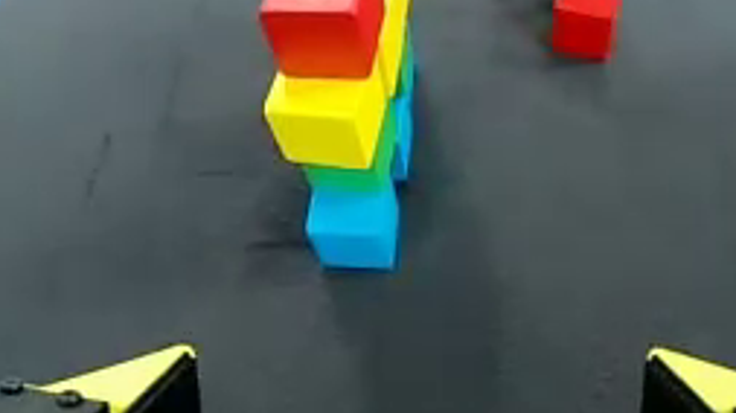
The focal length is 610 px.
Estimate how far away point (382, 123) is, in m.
0.221
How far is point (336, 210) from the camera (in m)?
0.233
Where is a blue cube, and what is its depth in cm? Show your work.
Position in the image: (347, 222)
Opposite edges: (306, 228), (397, 228)
Span in pixels = 397 − 306 = 91 px
True span ≈ 3.5 cm
Depth = focal length × true span / span in pixels = 610 × 3.5 / 91 = 23.5 cm
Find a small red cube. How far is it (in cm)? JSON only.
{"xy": [586, 4], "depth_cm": 29.0}
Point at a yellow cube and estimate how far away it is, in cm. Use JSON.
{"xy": [327, 120], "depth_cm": 18.8}
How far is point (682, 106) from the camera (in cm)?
28.5
